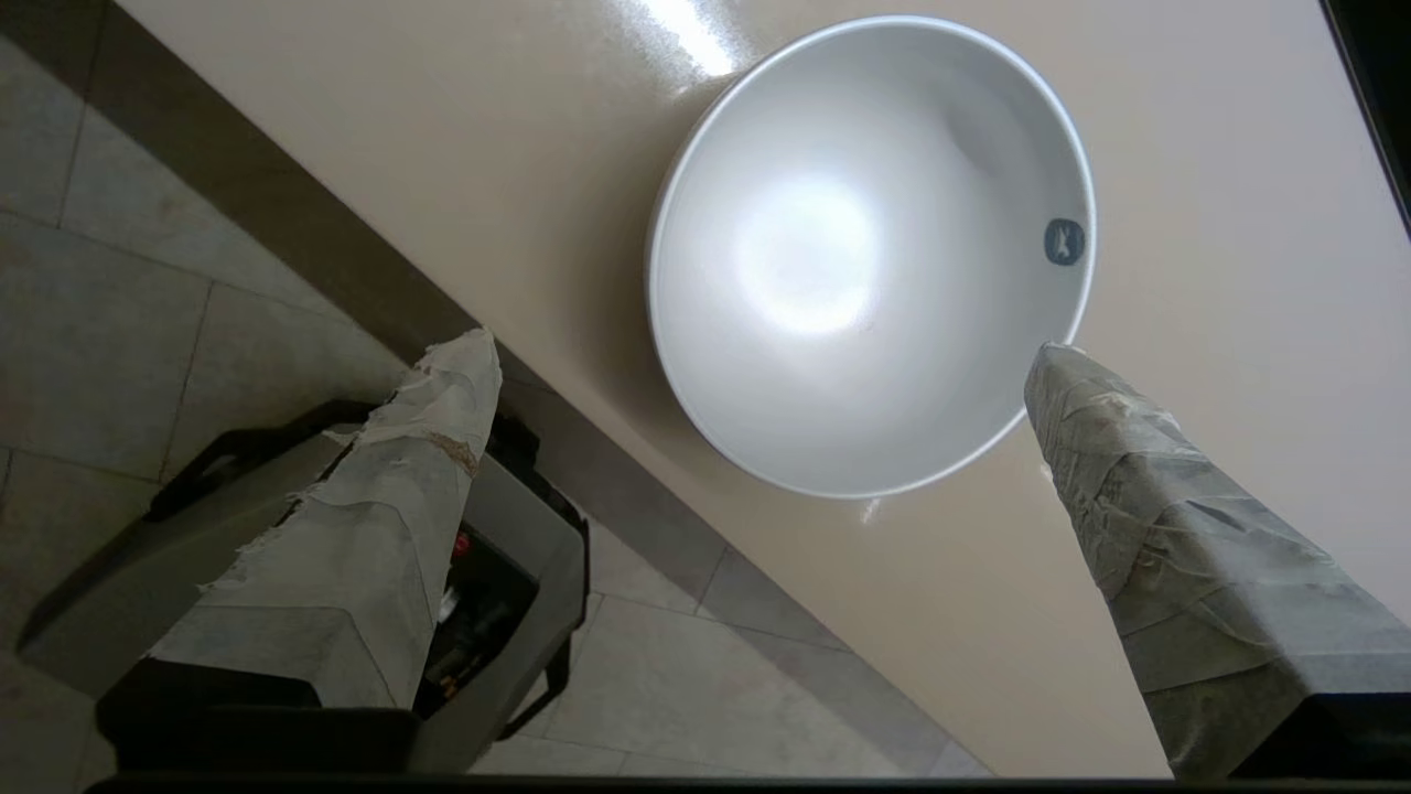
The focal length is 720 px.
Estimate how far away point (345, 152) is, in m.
0.190
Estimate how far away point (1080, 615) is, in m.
0.317
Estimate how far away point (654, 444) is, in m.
0.240
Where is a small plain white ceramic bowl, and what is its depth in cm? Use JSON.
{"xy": [869, 246], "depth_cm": 21.2}
